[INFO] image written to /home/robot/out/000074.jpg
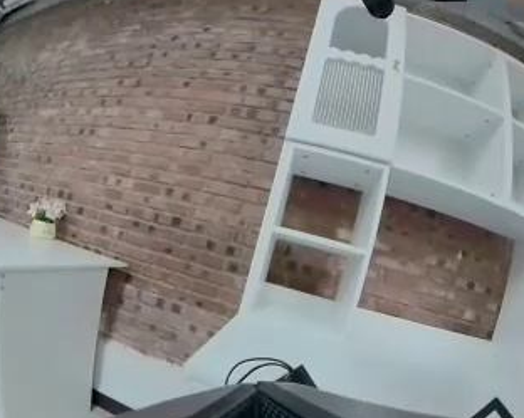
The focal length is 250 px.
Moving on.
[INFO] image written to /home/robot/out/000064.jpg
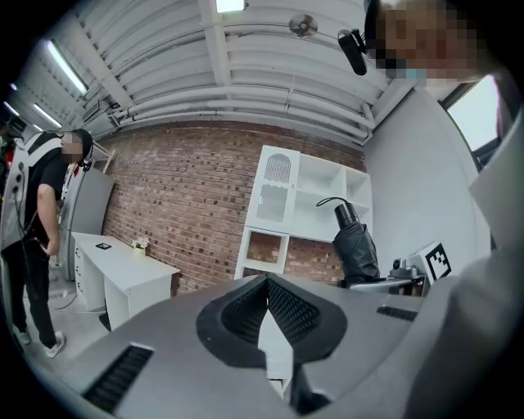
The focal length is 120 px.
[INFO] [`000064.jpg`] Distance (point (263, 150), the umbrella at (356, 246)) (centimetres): 89.5
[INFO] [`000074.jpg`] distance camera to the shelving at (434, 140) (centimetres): 88.6
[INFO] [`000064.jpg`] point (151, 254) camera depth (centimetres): 98.6
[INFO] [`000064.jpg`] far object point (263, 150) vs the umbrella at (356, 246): point (263, 150)
